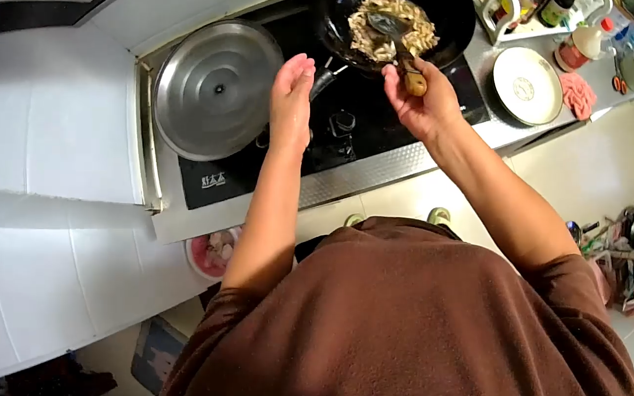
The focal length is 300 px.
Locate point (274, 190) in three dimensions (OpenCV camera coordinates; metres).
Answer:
(-0.054, -0.009, 0.384)

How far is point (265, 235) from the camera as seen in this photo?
38.7cm

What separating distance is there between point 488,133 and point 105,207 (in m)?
1.28

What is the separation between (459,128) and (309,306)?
249 mm

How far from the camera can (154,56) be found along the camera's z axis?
0.71 m

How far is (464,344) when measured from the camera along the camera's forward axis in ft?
0.62

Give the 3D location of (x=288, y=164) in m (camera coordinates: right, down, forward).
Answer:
(-0.037, -0.041, 0.383)

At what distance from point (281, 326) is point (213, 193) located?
50.1 centimetres

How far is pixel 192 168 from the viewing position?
2.200 ft

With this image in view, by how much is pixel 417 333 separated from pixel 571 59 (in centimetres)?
76.3

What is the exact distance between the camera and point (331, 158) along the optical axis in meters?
0.64

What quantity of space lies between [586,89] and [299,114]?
771mm

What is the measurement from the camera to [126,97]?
648 millimetres

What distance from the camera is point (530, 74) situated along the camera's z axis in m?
0.56

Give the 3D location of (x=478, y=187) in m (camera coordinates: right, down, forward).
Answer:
(0.184, -0.009, 0.312)

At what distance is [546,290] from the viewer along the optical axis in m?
0.23

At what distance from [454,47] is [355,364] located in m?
0.58

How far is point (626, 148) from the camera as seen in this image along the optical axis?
5.323ft
